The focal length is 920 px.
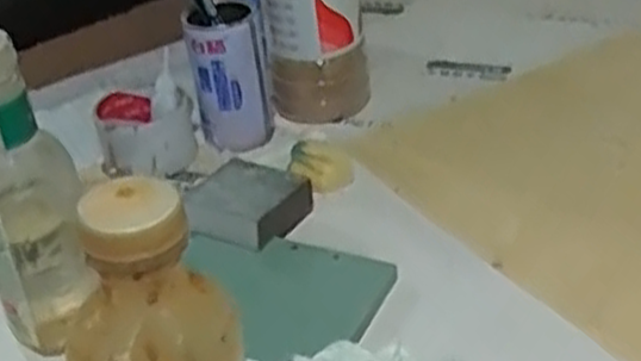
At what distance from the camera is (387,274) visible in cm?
60.2

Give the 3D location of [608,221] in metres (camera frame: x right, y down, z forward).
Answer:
(0.193, 0.027, 0.628)

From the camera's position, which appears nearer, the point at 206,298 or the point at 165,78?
the point at 206,298

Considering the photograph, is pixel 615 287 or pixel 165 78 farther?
pixel 165 78

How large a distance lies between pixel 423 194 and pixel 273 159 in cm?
14.7

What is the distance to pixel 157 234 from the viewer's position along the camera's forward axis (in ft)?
1.07

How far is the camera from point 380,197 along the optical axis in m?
0.68

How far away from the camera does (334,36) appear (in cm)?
79.9

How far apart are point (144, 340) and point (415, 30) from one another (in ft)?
2.31

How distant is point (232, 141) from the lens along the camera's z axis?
2.631ft

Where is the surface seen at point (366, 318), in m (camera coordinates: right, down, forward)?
(0.029, 0.087, 0.578)

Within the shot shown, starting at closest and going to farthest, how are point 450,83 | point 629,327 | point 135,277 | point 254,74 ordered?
point 135,277 → point 629,327 → point 254,74 → point 450,83

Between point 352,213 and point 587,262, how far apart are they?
16.9 centimetres

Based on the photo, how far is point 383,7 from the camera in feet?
3.38

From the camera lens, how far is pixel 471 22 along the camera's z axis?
3.229 feet

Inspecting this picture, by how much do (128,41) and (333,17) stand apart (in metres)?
0.28

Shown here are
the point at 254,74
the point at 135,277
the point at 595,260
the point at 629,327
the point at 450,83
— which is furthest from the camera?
the point at 450,83

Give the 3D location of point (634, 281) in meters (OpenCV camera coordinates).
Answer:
(0.194, 0.063, 0.580)

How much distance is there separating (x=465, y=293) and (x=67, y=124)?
19.64 inches

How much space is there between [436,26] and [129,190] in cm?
70.8

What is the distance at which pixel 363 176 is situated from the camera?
697 millimetres

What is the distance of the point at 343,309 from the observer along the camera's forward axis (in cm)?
58.0

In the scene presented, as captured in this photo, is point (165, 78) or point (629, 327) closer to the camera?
point (629, 327)
